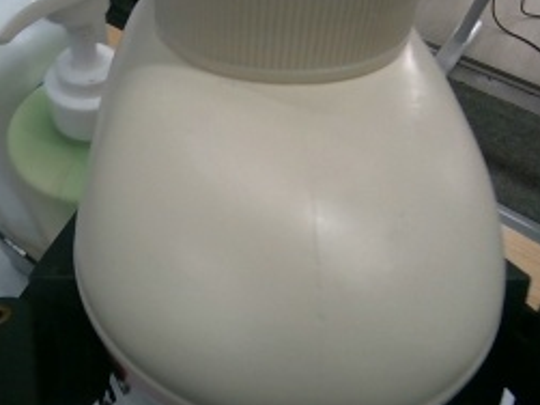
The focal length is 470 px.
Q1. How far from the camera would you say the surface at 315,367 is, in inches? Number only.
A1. 2.2

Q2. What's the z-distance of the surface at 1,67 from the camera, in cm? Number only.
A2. 19.0

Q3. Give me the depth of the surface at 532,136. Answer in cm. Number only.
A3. 145.0

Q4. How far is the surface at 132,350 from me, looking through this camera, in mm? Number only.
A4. 58

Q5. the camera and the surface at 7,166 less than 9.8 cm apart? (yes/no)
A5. no

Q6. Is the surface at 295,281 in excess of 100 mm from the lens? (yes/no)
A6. no

